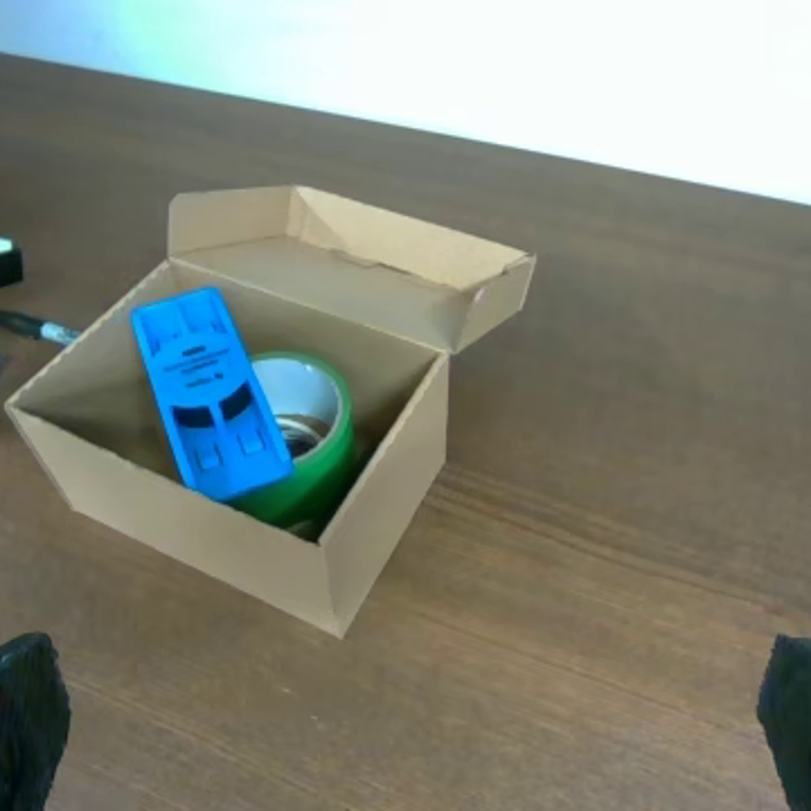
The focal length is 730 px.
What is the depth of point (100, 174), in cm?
69.7
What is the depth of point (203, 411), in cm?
37.5
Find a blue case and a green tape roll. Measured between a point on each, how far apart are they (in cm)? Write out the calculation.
Blue case: at (228, 447), depth ≈ 37.2 cm
Green tape roll: at (307, 395), depth ≈ 43.1 cm
Difference across the image ≈ 4.1 cm
Depth difference = 43.1 − 37.2 = 5.9 cm
Total distance = √(difference across the image² + depth difference²) = √(4.1² + 5.9²) = 7.2 cm
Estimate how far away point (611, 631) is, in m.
0.400
